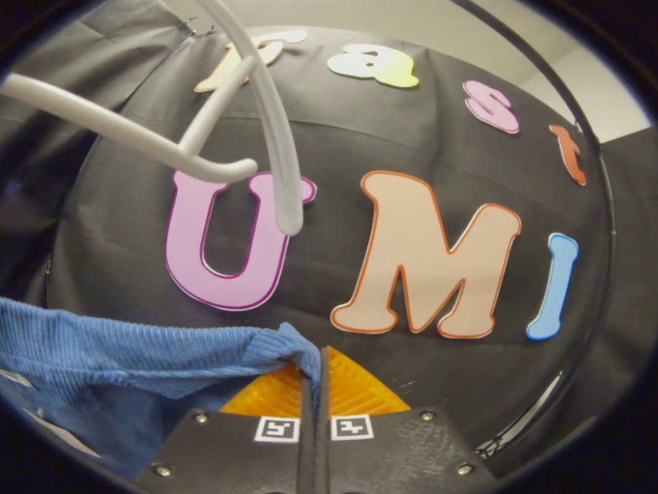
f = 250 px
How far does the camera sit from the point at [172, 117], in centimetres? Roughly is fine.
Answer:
41 cm
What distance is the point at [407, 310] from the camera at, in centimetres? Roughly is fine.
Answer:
37 cm
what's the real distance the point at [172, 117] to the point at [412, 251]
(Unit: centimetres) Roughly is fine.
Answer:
61 cm
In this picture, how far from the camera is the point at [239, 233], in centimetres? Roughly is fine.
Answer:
39 cm
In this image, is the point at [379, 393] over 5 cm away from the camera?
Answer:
yes
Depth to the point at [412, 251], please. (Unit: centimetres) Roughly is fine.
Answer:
38 cm
